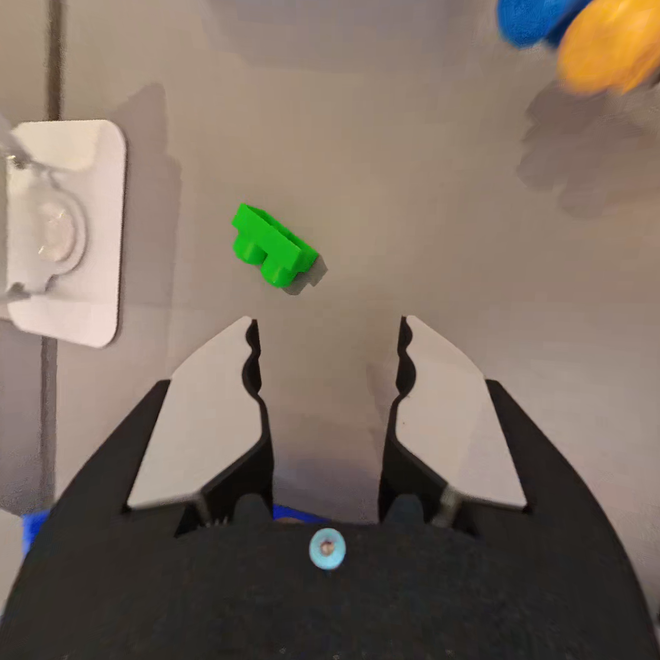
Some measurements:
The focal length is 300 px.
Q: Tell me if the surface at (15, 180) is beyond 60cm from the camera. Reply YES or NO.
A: NO.
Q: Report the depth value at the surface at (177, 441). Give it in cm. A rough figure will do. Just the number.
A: 7
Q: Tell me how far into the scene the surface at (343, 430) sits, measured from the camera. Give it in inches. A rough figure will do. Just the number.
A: 10
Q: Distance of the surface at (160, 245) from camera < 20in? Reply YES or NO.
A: YES.
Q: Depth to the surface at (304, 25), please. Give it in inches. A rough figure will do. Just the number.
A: 10
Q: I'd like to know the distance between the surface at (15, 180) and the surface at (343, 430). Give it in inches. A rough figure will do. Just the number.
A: 18
